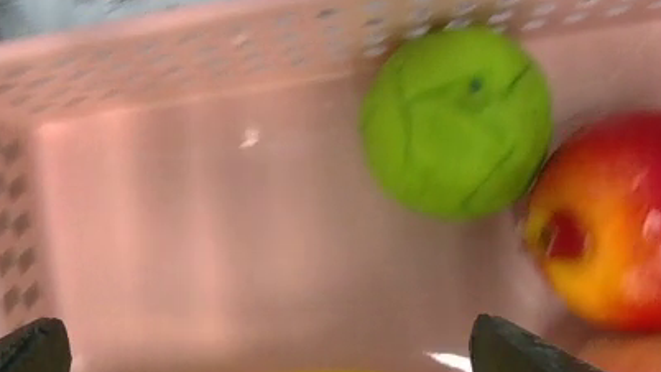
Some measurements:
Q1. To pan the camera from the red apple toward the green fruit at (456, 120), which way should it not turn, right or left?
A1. right

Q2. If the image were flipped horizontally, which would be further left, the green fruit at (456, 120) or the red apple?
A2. the red apple

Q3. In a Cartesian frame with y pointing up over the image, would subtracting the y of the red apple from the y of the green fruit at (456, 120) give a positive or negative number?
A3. positive

